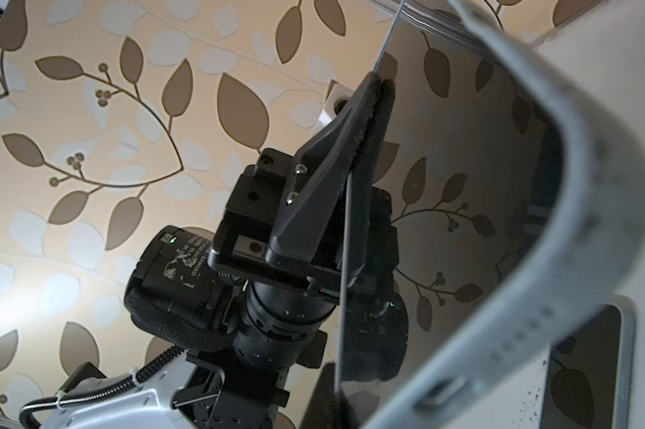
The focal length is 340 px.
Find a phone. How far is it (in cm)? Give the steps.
Location: (590, 363)
Edge pixels: (544, 394), (628, 401)
Span in pixels = √((628 - 544)² + (401 - 394)²) = 84 px
Real span ≈ 7.1 cm
Depth = focal length × real span / span in pixels = 340 × 7.1 / 84 = 28.7 cm
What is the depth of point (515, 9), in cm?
62.3
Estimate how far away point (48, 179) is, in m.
0.662
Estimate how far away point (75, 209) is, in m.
0.668
